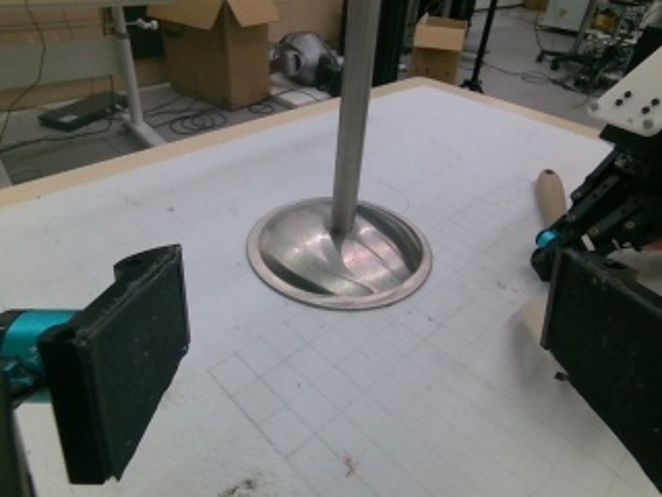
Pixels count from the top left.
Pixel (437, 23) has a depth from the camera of 275.3 cm.
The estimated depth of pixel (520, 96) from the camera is 284.0 cm.
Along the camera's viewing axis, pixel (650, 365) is 7.1 cm out.
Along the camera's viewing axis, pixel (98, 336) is 6.3 cm out.
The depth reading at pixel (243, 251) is 35.6 cm.
